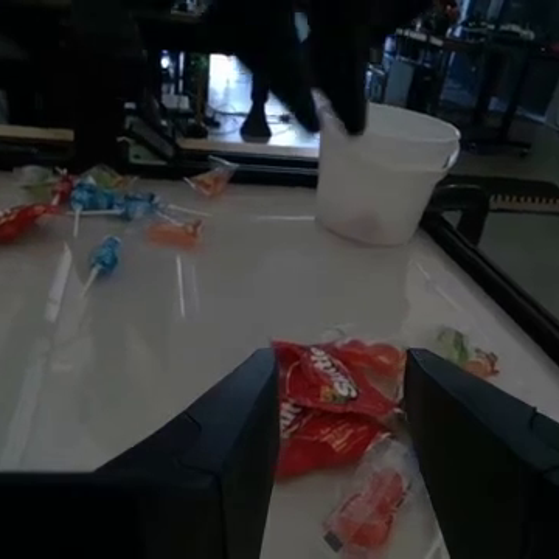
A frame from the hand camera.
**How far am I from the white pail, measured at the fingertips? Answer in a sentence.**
The Euclidean distance from the gripper fingertips to the white pail is 38 cm.

